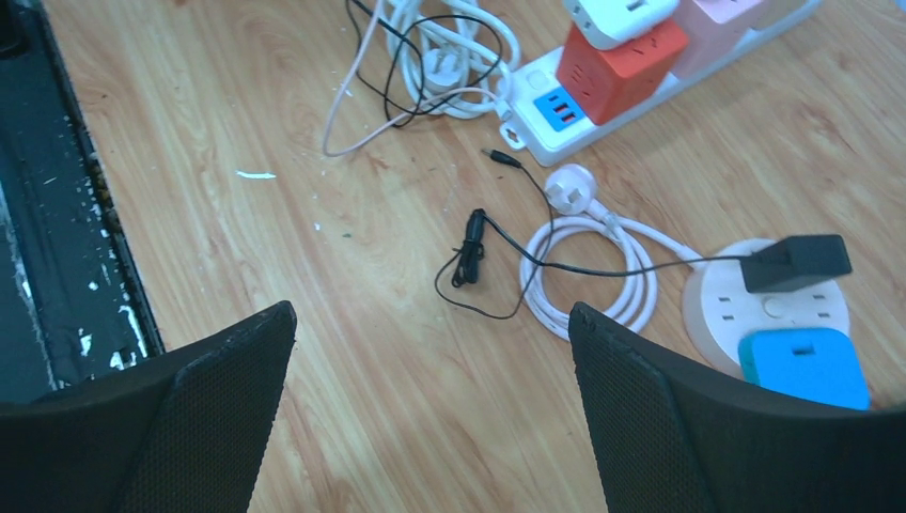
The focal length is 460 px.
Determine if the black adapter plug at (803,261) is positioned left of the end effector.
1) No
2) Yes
1
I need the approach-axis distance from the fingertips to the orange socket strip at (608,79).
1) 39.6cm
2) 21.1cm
2
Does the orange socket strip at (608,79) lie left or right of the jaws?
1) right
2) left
1
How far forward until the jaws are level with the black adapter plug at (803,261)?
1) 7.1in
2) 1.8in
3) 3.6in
3
